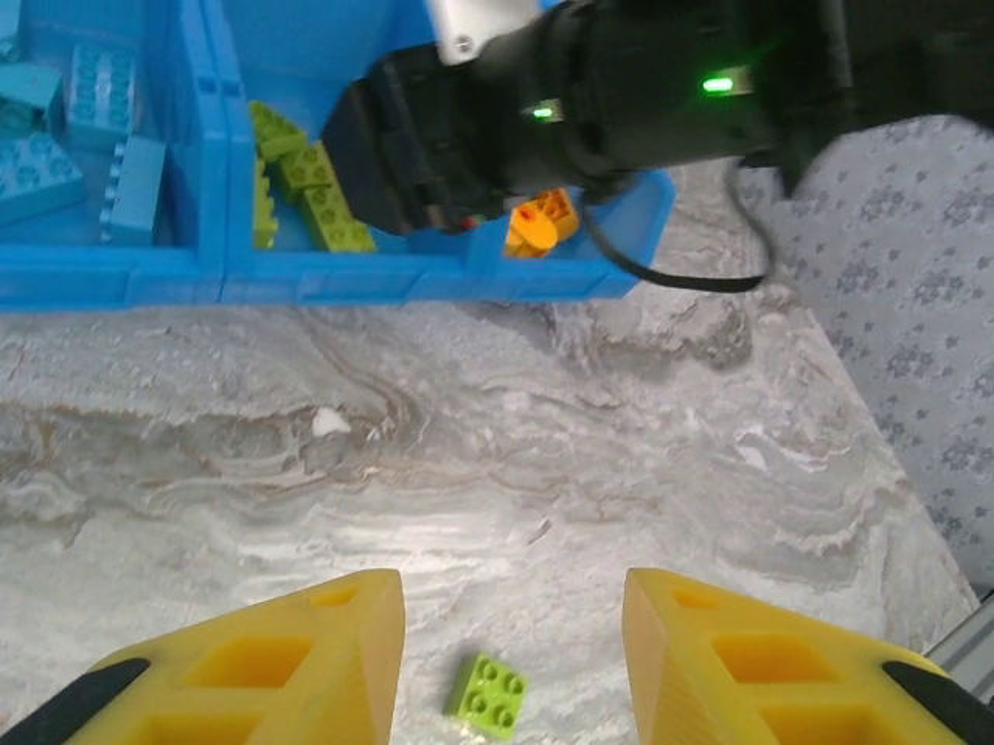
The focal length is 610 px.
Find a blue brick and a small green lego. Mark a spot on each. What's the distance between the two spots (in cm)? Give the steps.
Blue brick: pixel (129, 216), depth ≈ 31.5 cm
Small green lego: pixel (488, 691), depth ≈ 30.8 cm
Difference in the image plane ≈ 30.7 cm
Depth difference = 31.5 − 30.8 = 0.7 cm
Distance = √(difference in the image plane² + depth difference²) = √(30.7² + 0.7²) = 30.7 cm
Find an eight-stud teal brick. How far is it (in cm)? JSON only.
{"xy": [101, 84], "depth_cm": 35.6}
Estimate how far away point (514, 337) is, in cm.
45.5
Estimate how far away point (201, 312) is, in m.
0.35
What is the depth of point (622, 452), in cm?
45.4
